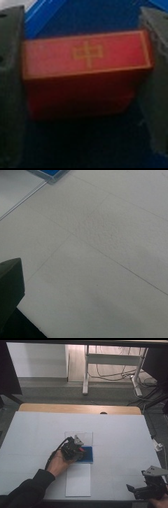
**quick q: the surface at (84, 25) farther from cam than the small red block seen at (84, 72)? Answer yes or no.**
Yes

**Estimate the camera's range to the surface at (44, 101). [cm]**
Around 10.4 centimetres

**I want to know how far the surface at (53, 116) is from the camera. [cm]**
Around 12.1 centimetres

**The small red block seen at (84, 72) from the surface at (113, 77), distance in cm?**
Around 0.9 centimetres

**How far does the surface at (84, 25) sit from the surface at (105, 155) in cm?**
Around 4.9 centimetres

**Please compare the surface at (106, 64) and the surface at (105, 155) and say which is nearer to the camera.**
The surface at (106, 64)

